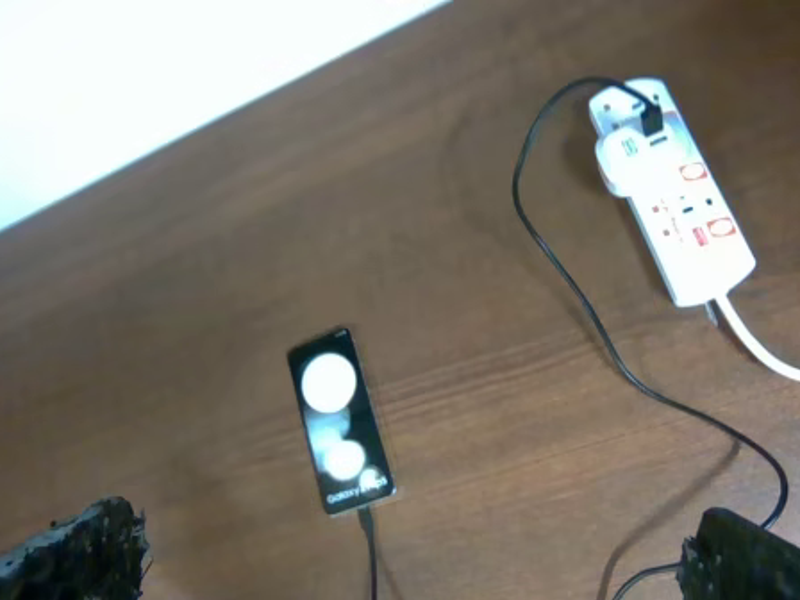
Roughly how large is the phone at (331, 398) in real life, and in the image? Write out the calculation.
Actual span ≈ 16.3 cm
Edges: (316, 340), (361, 505)
Span in pixels = √((361 - 316)² + (505 - 340)²) = 171 px
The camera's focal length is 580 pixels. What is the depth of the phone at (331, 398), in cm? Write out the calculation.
Depth = focal length × actual span / span in pixels = 580 × 16.3 / 171 = 55.3 cm
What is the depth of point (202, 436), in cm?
58.9
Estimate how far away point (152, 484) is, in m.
0.59
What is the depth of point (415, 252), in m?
0.57
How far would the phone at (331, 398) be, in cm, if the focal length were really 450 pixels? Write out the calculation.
Depth = focal length × actual span / span in pixels = 450 × 16.3 / 171 = 42.9 cm
